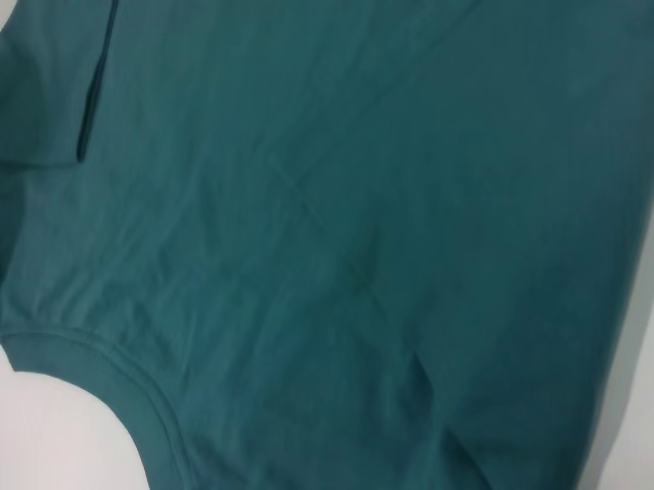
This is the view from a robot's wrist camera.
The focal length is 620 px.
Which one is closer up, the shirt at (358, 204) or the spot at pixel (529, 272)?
spot at pixel (529, 272)

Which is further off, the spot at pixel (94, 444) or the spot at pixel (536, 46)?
spot at pixel (94, 444)

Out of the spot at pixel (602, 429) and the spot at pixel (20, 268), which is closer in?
spot at pixel (602, 429)

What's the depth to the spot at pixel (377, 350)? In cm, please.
23.8

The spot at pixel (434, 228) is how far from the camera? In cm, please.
23.7

